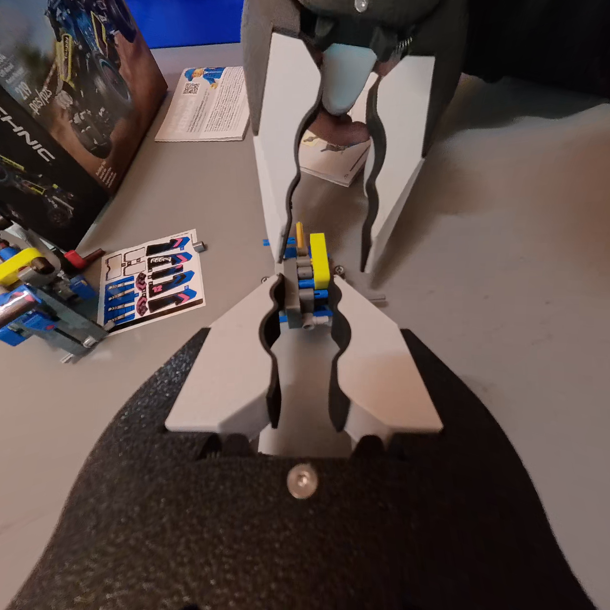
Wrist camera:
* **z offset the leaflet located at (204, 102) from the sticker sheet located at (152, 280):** 9.0 centimetres
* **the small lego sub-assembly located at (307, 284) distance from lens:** 14.3 centimetres
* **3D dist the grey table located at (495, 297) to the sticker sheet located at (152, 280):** 25.5 centimetres
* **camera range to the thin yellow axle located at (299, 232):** 17.9 centimetres
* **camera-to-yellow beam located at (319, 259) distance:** 14.1 centimetres
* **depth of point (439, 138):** 24.0 centimetres
